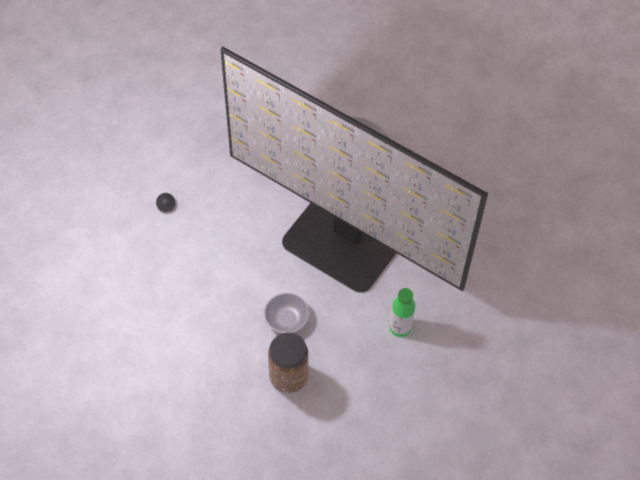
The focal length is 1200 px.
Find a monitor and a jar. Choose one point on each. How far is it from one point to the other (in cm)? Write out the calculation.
Monitor: at (349, 183), depth: about 233.7 cm
Jar: at (288, 362), depth: about 227.3 cm
Gap across the image: about 36.3 cm
Depth gap = 233.7 - 227.3 = 6.4 cm
Straight-line distance = sqrt(gap across the image^2 + depth gap^2) = sqrt(36.3^2 + 6.4^2) = 36.9 cm
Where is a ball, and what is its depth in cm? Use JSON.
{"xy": [165, 202], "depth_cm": 255.2}
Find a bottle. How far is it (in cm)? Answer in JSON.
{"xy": [402, 313], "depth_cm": 235.3}
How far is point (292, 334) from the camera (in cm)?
230.3
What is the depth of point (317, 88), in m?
2.76
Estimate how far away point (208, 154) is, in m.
2.66
